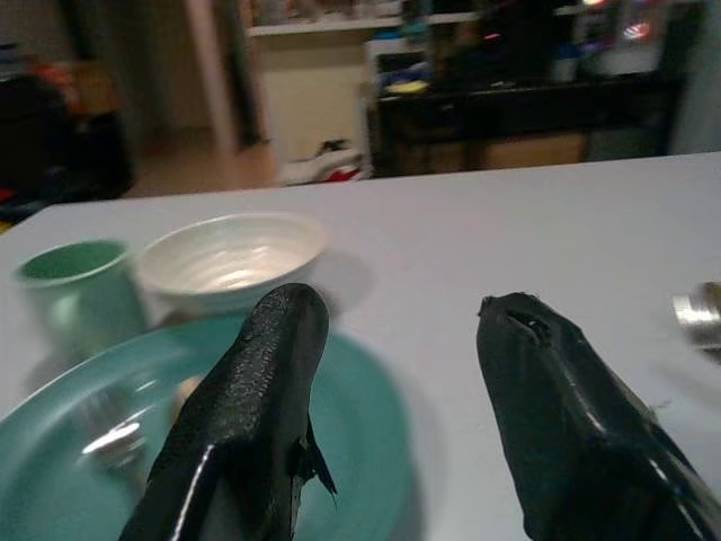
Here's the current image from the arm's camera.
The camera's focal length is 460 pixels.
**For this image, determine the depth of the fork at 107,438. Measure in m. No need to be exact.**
Maybe 0.25 m.

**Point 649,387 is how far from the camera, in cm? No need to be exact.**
Estimated at 29 cm.

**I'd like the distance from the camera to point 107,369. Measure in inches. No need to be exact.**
It's about 11 in away.

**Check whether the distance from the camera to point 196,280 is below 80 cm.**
Yep

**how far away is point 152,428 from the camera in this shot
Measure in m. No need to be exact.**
0.26 m.

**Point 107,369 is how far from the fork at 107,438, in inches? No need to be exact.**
About 2 in.

